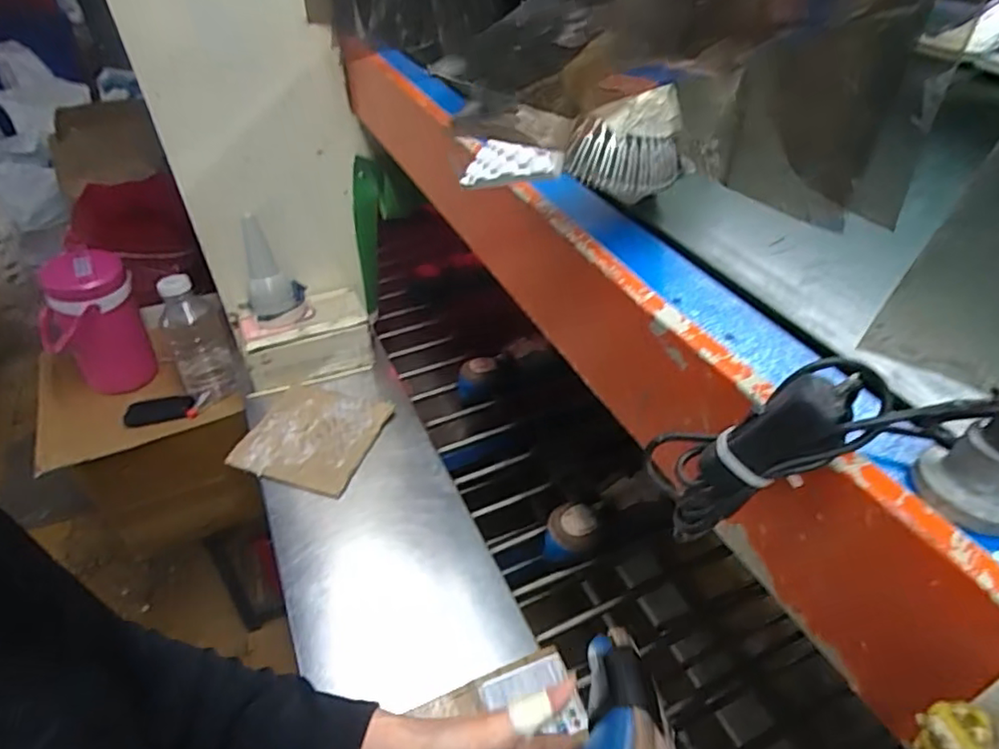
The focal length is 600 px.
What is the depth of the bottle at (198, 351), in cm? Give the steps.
Edges: (170, 274), (219, 400)
Physical size ≈ 23.5 cm
Size in the image = √((219 - 170)² + (400 - 274)²) = 135 px
Depth = focal length · physical size / size in the image = 600 · 23.5 / 135 = 104.4 cm
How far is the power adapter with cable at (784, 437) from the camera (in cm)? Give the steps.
Edges: (664, 493), (886, 382)
Physical size ≈ 9.9 cm
Size in the image = √((886 - 664)² + (493 - 382)²) = 248 px
Depth = focal length · physical size / size in the image = 600 · 9.9 / 248 = 24.0 cm
